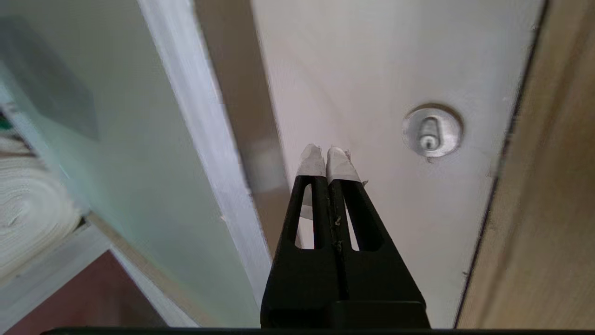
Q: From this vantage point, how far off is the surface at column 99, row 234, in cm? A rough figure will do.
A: Estimated at 63 centimetres.
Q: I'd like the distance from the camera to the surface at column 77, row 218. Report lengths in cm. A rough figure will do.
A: The surface at column 77, row 218 sits about 61 centimetres away.
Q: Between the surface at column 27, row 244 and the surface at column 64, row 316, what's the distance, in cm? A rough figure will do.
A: It's about 18 centimetres.
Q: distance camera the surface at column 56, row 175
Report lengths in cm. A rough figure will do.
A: Somewhere near 55 centimetres.
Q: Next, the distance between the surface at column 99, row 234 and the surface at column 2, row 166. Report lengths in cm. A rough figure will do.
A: About 21 centimetres, straight-line.
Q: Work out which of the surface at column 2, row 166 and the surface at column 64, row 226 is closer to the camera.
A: the surface at column 2, row 166
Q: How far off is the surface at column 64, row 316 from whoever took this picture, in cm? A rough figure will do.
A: Maybe 62 centimetres.
